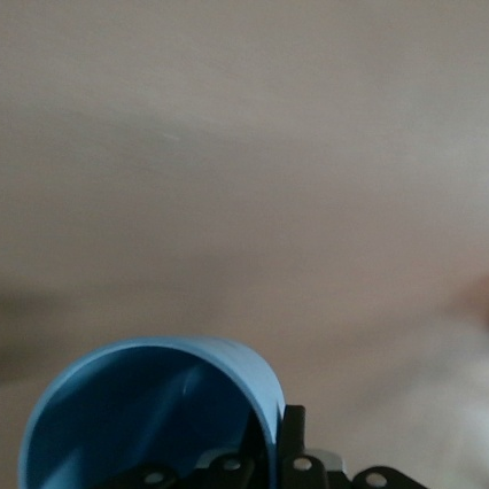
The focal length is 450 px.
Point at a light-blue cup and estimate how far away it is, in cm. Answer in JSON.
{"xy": [165, 401], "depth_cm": 20.7}
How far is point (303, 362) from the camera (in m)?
0.490
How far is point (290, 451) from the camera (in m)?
0.130
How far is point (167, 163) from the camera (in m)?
0.311
